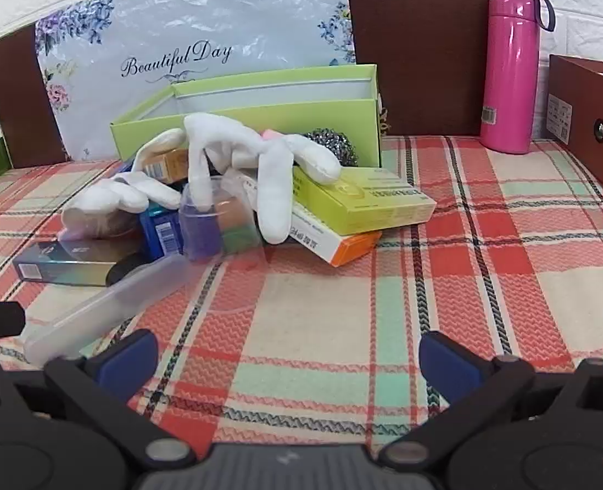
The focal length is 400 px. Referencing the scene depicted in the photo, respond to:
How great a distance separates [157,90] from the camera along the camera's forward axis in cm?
52.5

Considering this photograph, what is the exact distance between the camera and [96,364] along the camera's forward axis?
91 mm

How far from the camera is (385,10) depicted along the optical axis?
0.43 metres

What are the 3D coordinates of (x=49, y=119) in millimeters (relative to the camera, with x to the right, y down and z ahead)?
(-424, -211, 573)

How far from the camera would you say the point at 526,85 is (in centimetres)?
38.3

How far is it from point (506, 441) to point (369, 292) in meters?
0.23

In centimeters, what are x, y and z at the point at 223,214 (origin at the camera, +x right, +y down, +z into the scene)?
(-5.7, -2.2, 29.9)

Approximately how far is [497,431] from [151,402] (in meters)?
0.21

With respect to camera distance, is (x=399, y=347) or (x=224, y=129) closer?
(x=399, y=347)

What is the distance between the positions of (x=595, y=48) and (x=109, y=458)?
2.103ft

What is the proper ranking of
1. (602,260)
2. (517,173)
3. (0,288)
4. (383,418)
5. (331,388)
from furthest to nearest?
(517,173)
(0,288)
(602,260)
(331,388)
(383,418)

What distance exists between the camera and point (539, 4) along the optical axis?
13.47 inches

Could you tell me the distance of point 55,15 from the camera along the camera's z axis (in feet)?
1.55

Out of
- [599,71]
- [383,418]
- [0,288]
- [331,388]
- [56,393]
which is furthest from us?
[599,71]

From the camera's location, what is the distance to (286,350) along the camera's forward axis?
24.3 centimetres

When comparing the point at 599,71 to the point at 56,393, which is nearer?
the point at 56,393

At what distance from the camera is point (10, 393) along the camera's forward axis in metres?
0.06

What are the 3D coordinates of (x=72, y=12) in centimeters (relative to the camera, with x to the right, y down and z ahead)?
(-34.1, -34.7, 46.8)

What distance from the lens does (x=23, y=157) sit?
0.63m

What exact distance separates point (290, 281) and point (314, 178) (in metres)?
0.08

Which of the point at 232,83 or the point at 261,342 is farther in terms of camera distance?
the point at 232,83

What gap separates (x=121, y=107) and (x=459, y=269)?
0.51 meters

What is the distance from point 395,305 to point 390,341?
32 mm
